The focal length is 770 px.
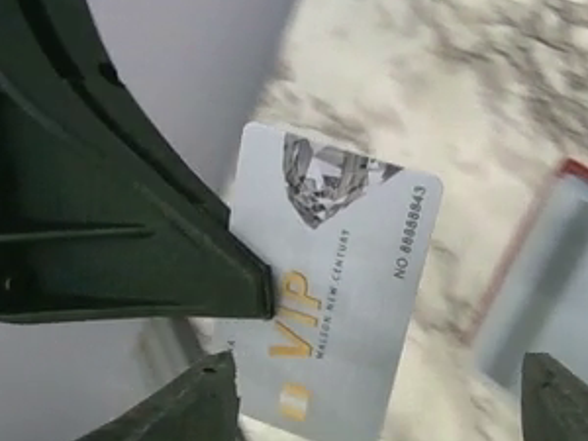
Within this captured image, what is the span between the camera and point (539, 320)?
12.89 inches

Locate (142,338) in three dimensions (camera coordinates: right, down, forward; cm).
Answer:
(-14.7, 11.7, 78.1)

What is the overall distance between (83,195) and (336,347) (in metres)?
0.08

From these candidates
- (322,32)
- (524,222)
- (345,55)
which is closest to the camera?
(524,222)

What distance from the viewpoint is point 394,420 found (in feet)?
1.34

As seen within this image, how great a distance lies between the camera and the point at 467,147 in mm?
403

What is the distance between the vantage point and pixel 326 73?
1.832 feet

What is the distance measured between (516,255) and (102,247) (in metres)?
0.21

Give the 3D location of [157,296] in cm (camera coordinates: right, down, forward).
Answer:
(-3.6, 2.1, 21.5)

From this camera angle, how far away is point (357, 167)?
191 millimetres

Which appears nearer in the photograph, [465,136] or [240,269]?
[240,269]

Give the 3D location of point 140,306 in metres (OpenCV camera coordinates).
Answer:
(-0.041, 0.024, 0.214)

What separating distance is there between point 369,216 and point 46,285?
0.319 ft

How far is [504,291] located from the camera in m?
0.35

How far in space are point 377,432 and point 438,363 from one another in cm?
19.2

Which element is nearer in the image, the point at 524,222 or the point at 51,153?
the point at 51,153

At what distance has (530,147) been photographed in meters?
0.36

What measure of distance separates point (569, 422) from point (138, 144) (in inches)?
5.93

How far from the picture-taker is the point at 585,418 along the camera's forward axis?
9.9 centimetres

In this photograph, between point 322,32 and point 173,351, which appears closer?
point 322,32

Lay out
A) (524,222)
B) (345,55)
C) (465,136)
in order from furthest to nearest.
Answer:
(345,55) > (465,136) > (524,222)

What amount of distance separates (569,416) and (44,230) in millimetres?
159

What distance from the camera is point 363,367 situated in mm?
202
